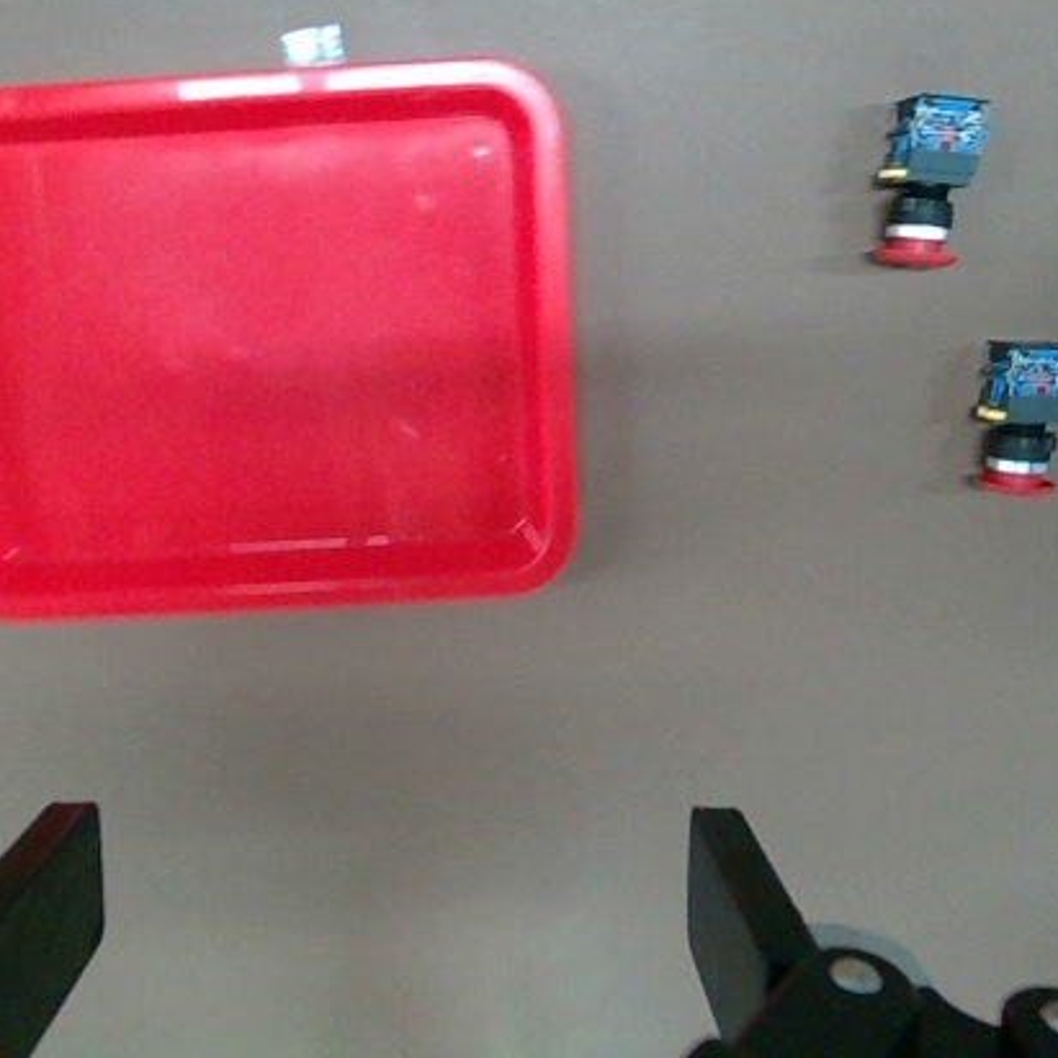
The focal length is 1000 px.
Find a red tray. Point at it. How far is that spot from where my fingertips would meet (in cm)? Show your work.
Where the fingertips would meet: at (398, 828), depth: about 16.4 cm
Red tray: at (227, 335), depth: about 51.2 cm
Ahead = object depth - fingertip depth = 51.2 - 16.4 = 34.8 cm
Right of the fingertips: about -10.9 cm
Down from the fingertips: about -12.1 cm
Total distance = sqrt(ahead^2 + right^2 + down^2) = sqrt(34.8^2 + (-10.9)^2 + (-12.1)^2) = 38.4 cm
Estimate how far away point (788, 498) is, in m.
0.54
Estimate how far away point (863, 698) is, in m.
0.57
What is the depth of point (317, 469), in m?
0.53
